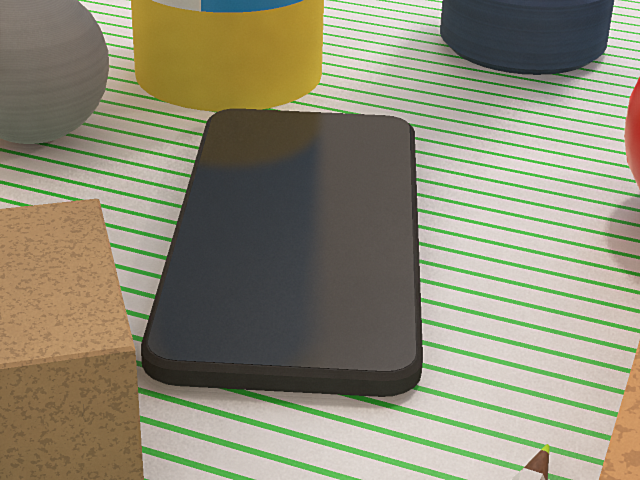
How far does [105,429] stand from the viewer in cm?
27.6

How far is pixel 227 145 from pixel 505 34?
137 millimetres

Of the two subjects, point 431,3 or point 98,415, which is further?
point 431,3

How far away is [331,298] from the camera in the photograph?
343 millimetres

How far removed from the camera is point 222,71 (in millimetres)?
454

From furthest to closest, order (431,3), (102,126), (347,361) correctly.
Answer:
1. (431,3)
2. (102,126)
3. (347,361)

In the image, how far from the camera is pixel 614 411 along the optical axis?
31.7cm

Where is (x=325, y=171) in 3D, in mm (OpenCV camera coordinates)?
(2, -23, 407)

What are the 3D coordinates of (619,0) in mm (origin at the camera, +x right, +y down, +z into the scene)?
(143, -114, 578)

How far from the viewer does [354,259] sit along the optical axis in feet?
1.183

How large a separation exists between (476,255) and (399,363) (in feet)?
0.241

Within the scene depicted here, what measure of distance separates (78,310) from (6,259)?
0.030m

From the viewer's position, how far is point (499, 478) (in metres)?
0.294

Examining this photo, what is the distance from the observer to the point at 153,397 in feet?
1.038

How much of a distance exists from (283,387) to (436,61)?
23.1 centimetres

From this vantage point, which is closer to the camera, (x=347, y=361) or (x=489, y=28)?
(x=347, y=361)

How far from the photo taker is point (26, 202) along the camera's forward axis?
1.313 ft
